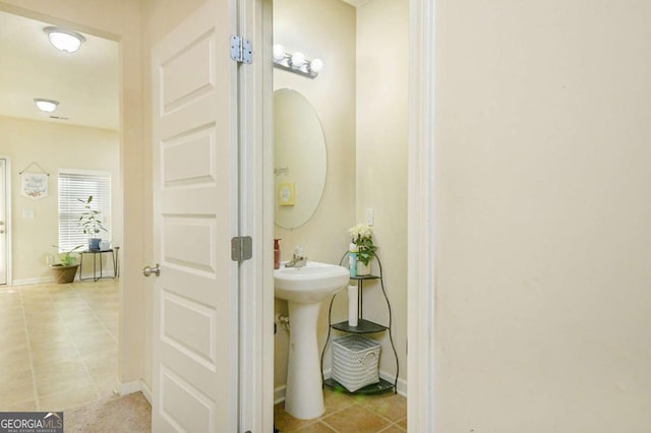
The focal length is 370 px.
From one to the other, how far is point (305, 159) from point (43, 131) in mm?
5886

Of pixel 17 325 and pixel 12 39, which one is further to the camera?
pixel 17 325

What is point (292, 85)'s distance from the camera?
242 centimetres

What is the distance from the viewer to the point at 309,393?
2139mm

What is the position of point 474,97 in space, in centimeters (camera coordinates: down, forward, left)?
(-23, 72, -29)

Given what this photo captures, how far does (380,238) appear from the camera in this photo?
8.49 feet

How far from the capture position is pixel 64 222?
6438 mm

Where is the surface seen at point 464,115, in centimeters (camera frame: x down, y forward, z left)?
(-20, 74, -28)

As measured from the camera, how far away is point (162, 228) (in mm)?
1817

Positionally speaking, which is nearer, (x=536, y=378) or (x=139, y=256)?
(x=536, y=378)

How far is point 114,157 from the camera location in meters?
6.85

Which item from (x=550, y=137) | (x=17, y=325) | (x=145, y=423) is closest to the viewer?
(x=550, y=137)

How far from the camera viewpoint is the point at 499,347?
69 cm

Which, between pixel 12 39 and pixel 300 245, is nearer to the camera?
pixel 300 245

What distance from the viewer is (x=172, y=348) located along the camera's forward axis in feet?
5.69

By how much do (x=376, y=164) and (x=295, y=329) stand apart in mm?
1241

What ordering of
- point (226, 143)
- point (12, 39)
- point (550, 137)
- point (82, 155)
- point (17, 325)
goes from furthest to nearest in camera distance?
point (82, 155) → point (17, 325) → point (12, 39) → point (226, 143) → point (550, 137)

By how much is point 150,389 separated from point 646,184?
263 cm

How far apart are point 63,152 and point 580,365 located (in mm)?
7642

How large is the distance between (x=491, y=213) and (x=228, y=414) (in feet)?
4.06

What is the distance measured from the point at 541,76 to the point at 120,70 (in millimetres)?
2498

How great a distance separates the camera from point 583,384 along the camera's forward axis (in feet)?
1.95

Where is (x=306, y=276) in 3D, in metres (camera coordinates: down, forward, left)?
(0.32, 1.98, 0.10)
